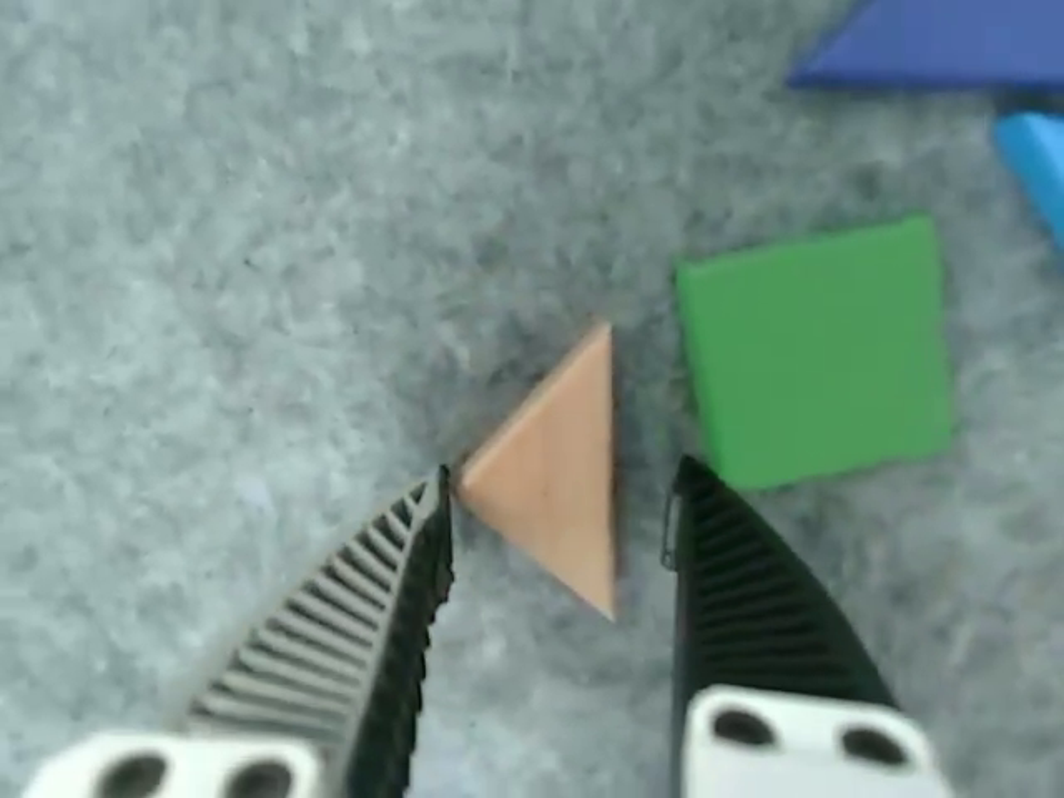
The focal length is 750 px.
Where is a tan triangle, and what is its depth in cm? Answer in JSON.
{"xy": [566, 521], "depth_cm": 11.5}
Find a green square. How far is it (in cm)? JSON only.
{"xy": [815, 349], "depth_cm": 10.8}
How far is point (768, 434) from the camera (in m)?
0.111
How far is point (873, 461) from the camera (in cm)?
11.2
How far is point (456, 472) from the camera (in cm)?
12.0
